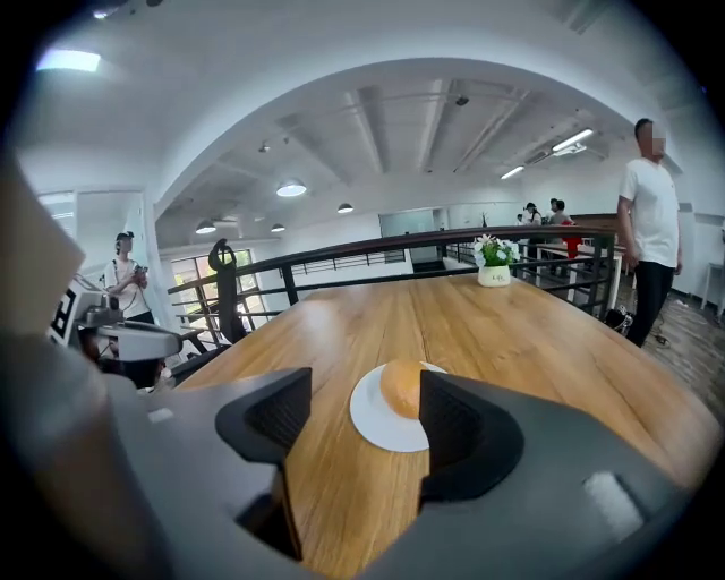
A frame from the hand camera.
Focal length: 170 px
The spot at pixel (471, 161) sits 4.07 m from the camera.
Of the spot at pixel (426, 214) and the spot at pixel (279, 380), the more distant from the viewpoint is the spot at pixel (426, 214).
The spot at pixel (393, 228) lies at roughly 6.28 m from the camera.
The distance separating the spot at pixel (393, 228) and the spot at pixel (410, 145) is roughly 2.93 m.
